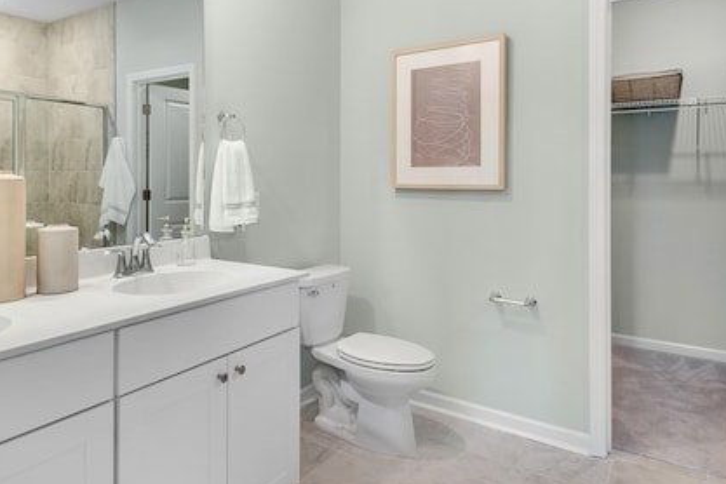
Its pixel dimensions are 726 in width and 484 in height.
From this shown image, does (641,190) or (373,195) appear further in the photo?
(641,190)

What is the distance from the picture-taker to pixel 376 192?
9.61 ft

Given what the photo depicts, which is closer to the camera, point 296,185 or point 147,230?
point 147,230

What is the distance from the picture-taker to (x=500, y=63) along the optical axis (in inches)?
96.9

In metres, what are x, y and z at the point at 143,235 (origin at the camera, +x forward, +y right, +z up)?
(1.88, -0.81, 0.02)

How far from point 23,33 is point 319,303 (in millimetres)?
1655

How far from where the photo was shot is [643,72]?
3633 mm

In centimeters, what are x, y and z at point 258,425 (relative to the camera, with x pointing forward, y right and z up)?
(174, -35, -59)

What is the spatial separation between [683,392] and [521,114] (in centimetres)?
189

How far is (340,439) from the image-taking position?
2522 mm

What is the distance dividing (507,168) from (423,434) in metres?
1.33

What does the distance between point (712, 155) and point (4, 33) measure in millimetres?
3903

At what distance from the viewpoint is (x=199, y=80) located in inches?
81.9

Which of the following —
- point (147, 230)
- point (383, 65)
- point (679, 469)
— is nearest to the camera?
point (147, 230)

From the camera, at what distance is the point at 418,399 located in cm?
293

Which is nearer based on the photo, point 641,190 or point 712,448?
point 712,448

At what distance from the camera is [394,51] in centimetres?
276

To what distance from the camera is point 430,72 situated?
2654 mm

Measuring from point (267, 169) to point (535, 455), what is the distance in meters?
1.75

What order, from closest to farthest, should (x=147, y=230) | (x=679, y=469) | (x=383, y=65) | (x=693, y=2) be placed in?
(x=147, y=230)
(x=679, y=469)
(x=383, y=65)
(x=693, y=2)

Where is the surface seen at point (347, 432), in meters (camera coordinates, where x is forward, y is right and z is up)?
(2.53, -0.08, -0.88)

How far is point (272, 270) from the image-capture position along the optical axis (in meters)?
1.91

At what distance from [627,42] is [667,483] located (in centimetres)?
277
